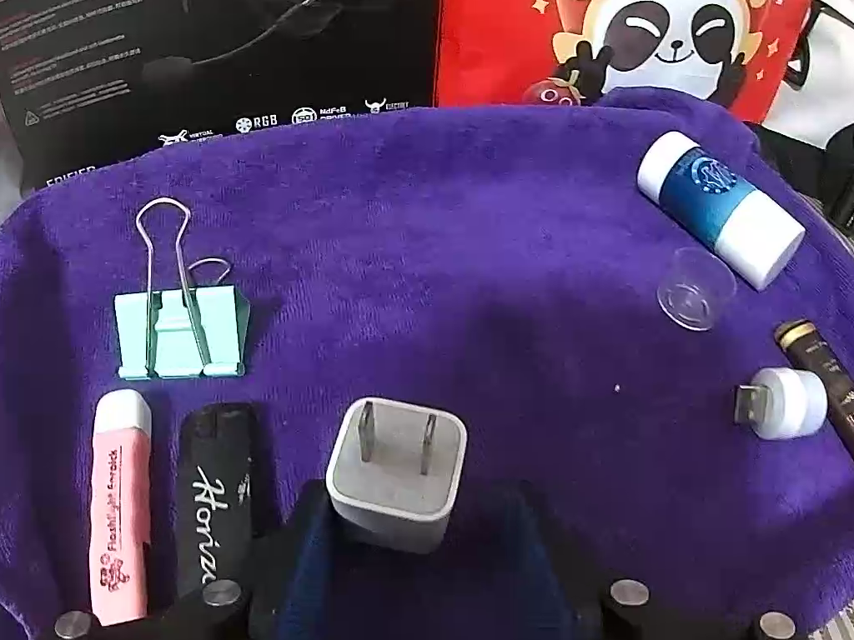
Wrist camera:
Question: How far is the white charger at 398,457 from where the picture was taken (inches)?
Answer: 4.2 in.

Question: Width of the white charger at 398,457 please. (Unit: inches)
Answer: 1.1 in.

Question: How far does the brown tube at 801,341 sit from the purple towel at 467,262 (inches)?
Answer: 5.3 in.

